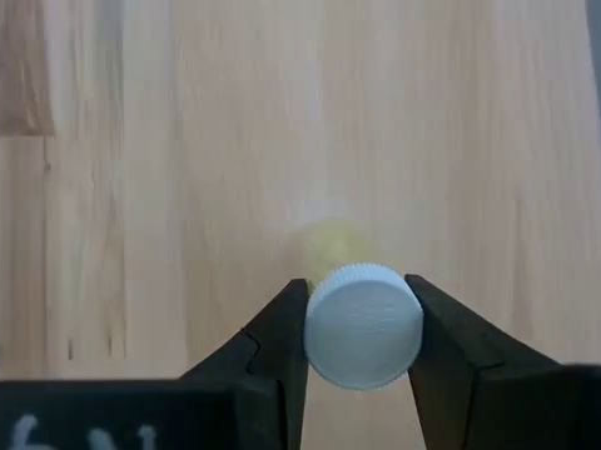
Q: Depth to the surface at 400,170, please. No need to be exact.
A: 18 cm
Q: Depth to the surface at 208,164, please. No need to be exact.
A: 17 cm
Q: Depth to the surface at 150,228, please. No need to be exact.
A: 30 cm
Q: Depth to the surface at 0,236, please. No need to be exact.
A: 29 cm
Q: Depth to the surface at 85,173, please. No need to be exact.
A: 30 cm
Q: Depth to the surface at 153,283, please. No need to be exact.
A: 30 cm
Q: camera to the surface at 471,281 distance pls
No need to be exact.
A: 18 cm
